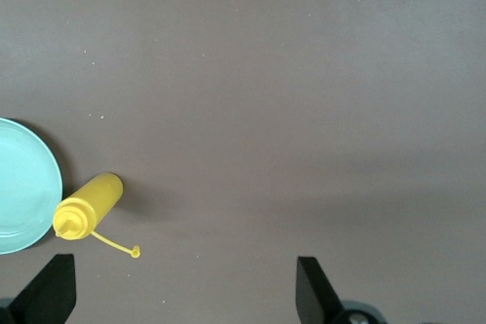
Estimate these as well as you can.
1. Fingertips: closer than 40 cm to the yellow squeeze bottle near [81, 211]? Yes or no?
Yes.
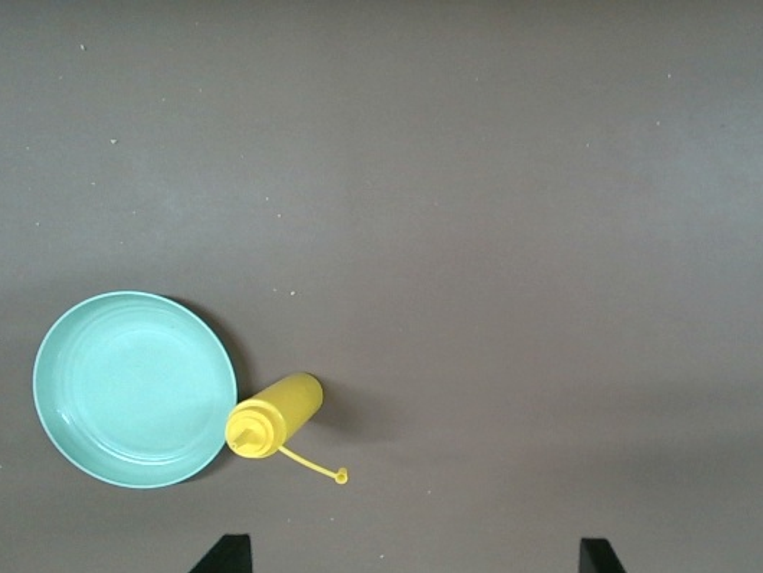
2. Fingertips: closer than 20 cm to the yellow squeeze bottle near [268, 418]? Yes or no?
No.
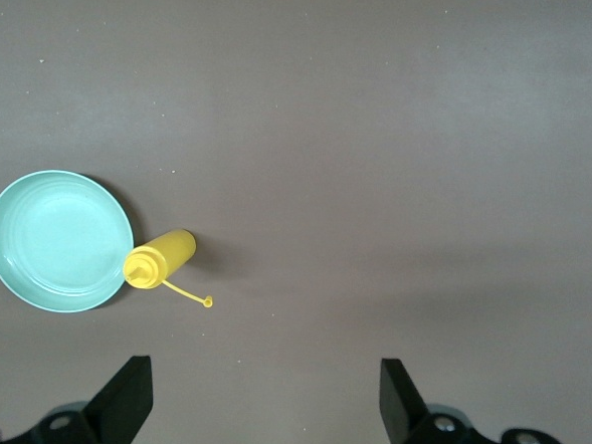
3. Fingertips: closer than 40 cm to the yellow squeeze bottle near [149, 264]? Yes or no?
Yes.
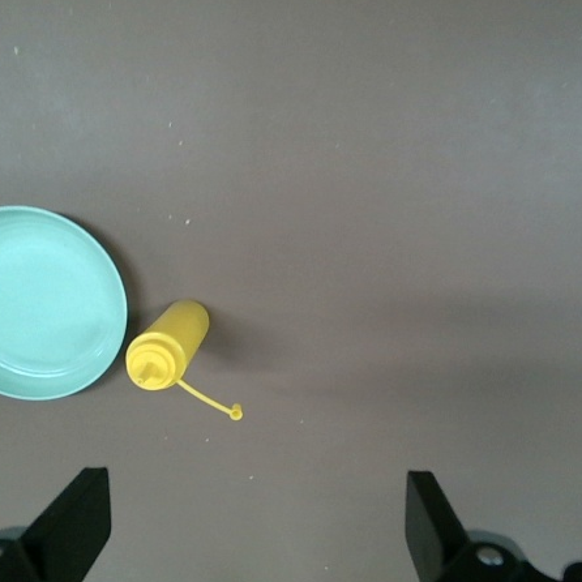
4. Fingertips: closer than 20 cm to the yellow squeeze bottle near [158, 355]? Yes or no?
No.
